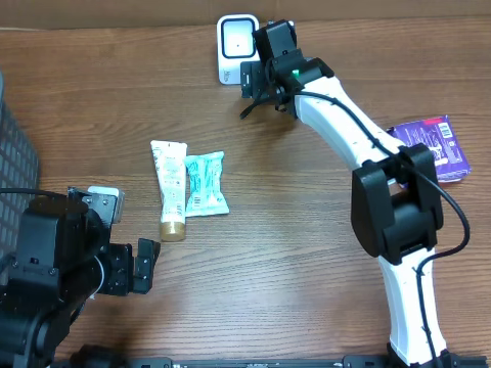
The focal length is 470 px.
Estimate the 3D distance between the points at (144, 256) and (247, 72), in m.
0.446
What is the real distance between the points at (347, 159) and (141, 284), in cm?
30.4
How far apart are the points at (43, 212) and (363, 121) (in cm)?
39.9
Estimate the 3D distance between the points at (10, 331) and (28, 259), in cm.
7.3
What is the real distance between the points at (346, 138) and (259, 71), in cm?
31.8
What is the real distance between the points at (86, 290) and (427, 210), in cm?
40.6
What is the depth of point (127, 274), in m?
0.557
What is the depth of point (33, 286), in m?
0.444
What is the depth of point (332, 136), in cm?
61.8
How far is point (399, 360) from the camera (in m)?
0.684
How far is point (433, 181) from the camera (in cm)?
54.4
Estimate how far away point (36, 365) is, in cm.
39.9
